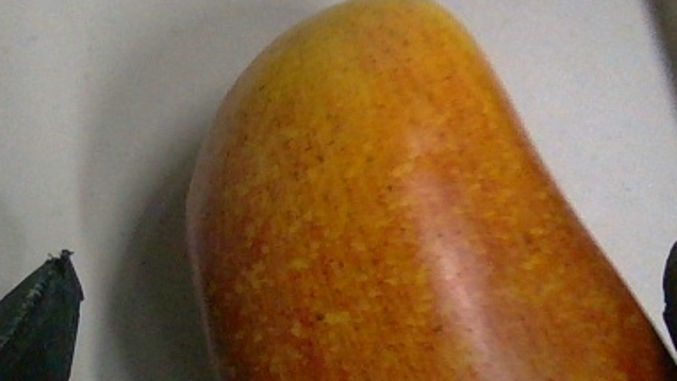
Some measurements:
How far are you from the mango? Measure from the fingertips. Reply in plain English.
Straight-line range from the fingertips to the mango: 2.3 cm.
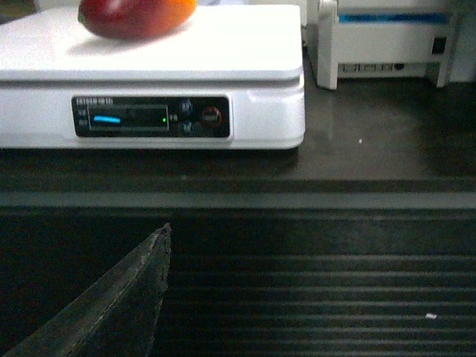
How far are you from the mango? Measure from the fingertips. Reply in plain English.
Straight-line range from the fingertips to the mango: 33.1 cm.
